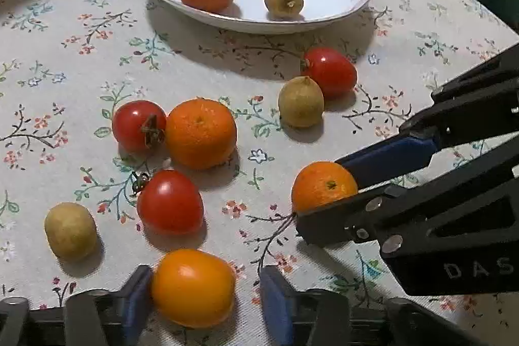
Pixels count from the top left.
<question>Pushing the small round tan-brown fruit at (70, 228) from its right side in the image, would it travel toward the edge or the middle of the photo?
A) the edge
B) the middle</question>
<answer>A) the edge</answer>
<question>To separate the orange at (192, 286) from the big round red tomato at (328, 67) by inserting the gripper between them, on which side of the orange at (192, 286) does it enter in the image, left or right?
A) right
B) left</question>
<answer>A) right</answer>
<question>Counting the small round tan-brown fruit at (70, 228) and the big round red tomato at (328, 67), how many lie further left in the image than the big round red tomato at (328, 67): none or one?
A) one
B) none</question>
<answer>A) one</answer>
<question>Picture a shutter sliding up over the image from the bottom. Which gets covered first: the big round red tomato at (328, 67) or the orange at (192, 286)?
A) the big round red tomato
B) the orange</question>
<answer>B) the orange</answer>
<question>Would the big round red tomato at (328, 67) take up less of the picture if it were relocated to the orange at (192, 286)'s position?
A) yes
B) no</question>
<answer>B) no</answer>
<question>Would an on-camera flash light the orange at (192, 286) less strongly than the big round red tomato at (328, 67)?
A) yes
B) no</question>
<answer>B) no</answer>
